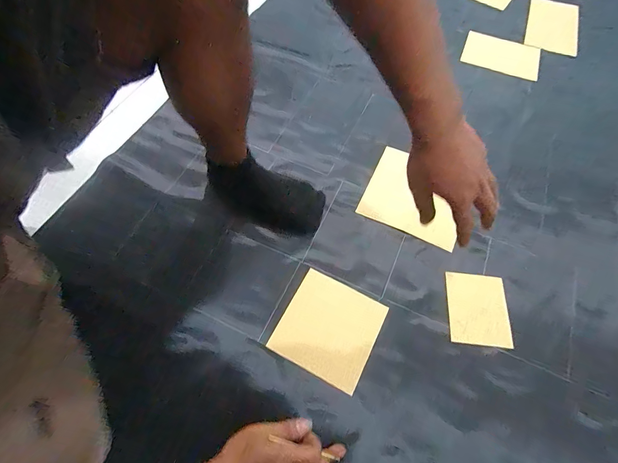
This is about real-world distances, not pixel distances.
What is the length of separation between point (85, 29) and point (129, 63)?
0.047 m

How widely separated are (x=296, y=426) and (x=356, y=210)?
38.1cm

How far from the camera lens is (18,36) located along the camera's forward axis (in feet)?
0.817

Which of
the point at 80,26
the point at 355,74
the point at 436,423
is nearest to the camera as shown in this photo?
the point at 80,26

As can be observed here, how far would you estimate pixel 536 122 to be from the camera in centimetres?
77.2

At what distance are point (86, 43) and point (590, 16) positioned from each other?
4.556 feet

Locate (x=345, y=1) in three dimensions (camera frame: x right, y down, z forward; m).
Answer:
(0.032, -0.197, 0.276)

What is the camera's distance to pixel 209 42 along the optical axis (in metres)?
0.321

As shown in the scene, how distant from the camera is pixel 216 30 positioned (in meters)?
0.312

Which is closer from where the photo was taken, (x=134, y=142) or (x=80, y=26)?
(x=80, y=26)

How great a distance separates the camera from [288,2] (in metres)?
0.929

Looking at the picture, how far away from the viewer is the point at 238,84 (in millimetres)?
366

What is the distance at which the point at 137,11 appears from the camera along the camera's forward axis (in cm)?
28.1

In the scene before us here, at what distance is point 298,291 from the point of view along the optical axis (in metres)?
0.554

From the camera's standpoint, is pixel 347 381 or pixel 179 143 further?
pixel 179 143

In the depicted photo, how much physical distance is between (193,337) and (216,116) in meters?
0.351

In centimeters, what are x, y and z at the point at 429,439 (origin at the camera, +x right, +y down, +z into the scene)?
(20.1, 34.7, 53.6)

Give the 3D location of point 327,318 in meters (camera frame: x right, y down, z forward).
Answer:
(0.030, 0.144, 0.530)

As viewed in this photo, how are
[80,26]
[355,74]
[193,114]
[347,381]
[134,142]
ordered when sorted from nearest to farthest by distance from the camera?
[80,26], [193,114], [347,381], [134,142], [355,74]

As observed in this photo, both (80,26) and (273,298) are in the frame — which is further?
(273,298)

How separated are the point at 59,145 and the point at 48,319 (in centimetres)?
17.5

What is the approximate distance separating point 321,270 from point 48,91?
42.8 cm

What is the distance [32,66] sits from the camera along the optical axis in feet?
0.883
